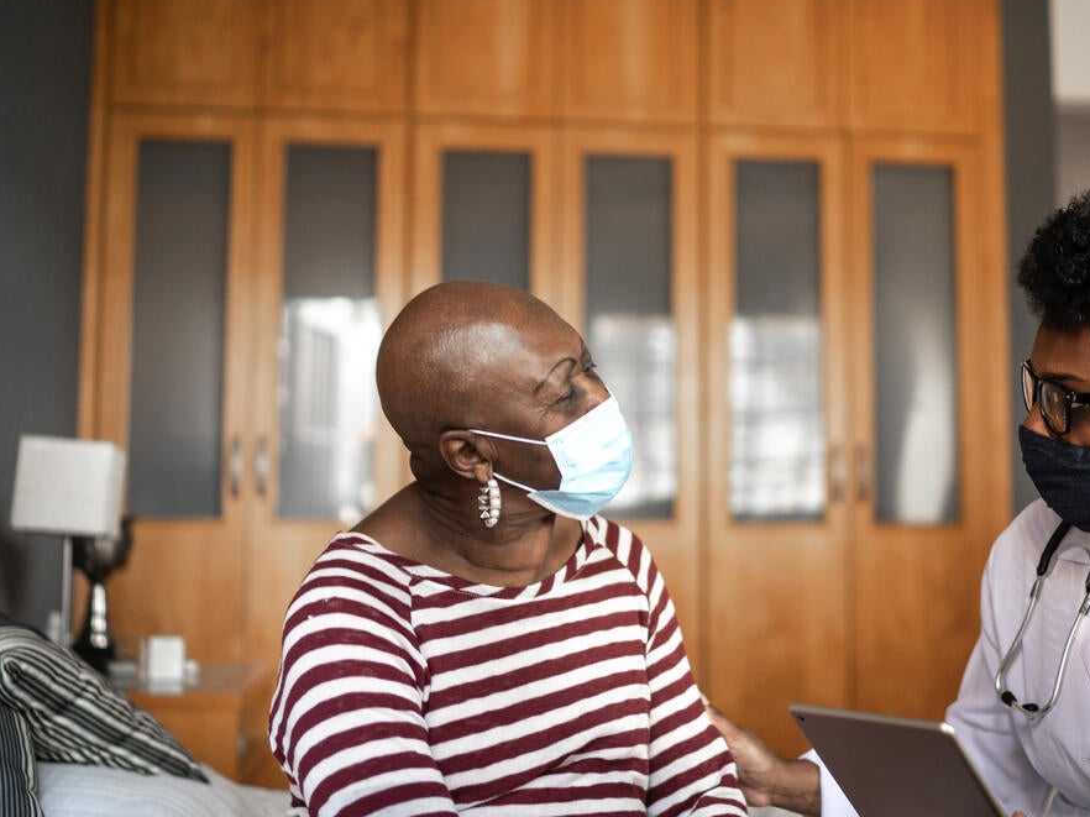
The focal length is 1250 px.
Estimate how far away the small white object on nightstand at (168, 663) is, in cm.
290.6
